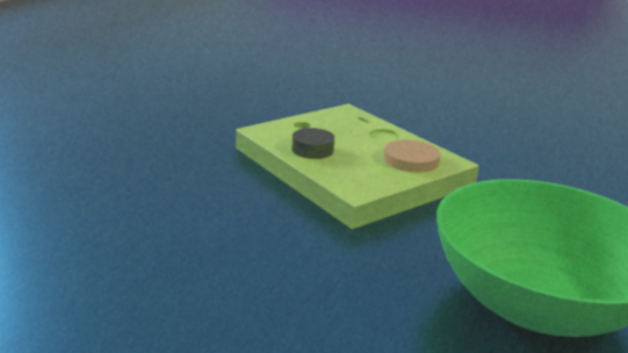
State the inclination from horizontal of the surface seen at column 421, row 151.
0 degrees
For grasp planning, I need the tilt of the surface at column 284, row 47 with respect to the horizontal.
0 degrees
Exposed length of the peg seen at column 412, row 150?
1.0 cm
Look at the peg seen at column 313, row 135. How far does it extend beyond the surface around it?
1.5 cm
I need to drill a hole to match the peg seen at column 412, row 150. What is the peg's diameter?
5.1 cm
